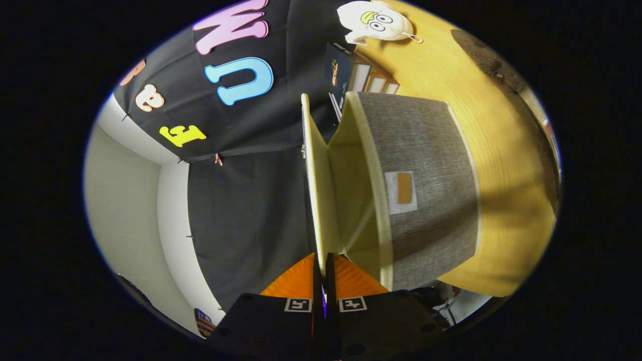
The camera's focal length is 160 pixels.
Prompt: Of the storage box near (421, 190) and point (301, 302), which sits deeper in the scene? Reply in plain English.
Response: For the storage box near (421, 190) versus point (301, 302), the deeper object is the storage box near (421, 190).

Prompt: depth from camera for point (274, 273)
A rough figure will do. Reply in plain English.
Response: Point (274, 273) is at a depth of 91 cm.

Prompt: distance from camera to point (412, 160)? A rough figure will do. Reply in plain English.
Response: Point (412, 160) appears at a camera distance of 14 cm.

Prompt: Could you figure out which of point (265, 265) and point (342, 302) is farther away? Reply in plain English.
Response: Of the two, point (265, 265) and point (342, 302), the farther is point (265, 265).

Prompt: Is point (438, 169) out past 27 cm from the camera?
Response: No.

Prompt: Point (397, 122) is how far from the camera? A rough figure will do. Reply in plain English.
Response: Along the camera's viewing axis, point (397, 122) is 15 cm out.

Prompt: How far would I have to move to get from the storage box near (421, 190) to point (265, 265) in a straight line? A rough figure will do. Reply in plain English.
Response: Measured in 3D, the distance from the storage box near (421, 190) to point (265, 265) is 109 cm.

